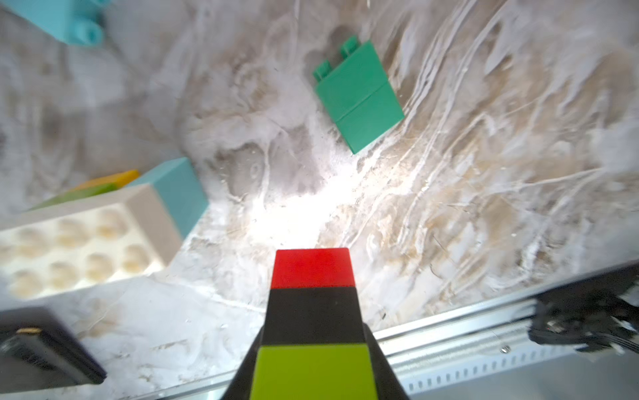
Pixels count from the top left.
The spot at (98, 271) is 0.062 m above the tabletop.
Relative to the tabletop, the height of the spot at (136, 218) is 0.057 m.
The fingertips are 0.080 m off the tabletop.
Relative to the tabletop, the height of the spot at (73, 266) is 0.063 m.
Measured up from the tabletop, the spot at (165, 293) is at 0.000 m.
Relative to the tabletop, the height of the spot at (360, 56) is 0.015 m.
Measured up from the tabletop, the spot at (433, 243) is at 0.000 m.
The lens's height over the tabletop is 0.142 m.
